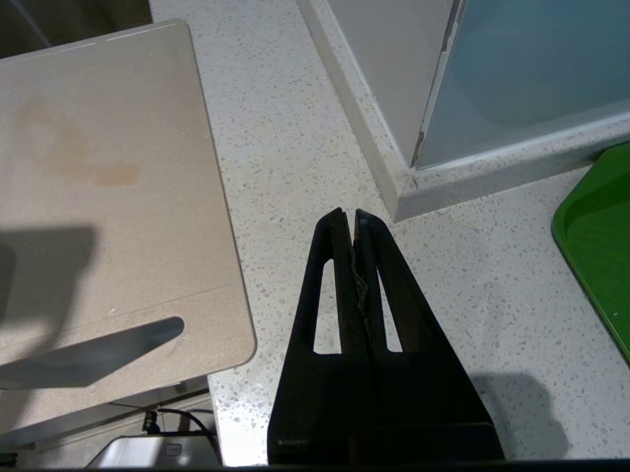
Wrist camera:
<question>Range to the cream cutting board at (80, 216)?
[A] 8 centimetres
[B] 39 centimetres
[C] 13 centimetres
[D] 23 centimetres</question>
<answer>B</answer>
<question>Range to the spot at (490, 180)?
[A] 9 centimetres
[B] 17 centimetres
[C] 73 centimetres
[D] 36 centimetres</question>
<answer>D</answer>
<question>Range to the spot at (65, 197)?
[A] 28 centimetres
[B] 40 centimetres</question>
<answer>B</answer>
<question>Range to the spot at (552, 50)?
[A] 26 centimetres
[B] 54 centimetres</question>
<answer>A</answer>
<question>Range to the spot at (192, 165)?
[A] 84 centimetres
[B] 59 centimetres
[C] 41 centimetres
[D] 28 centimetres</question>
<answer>C</answer>
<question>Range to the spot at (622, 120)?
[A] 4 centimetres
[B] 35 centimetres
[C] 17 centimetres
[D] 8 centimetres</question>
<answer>B</answer>
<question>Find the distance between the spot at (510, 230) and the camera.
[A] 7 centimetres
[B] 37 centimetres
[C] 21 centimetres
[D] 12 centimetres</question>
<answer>B</answer>
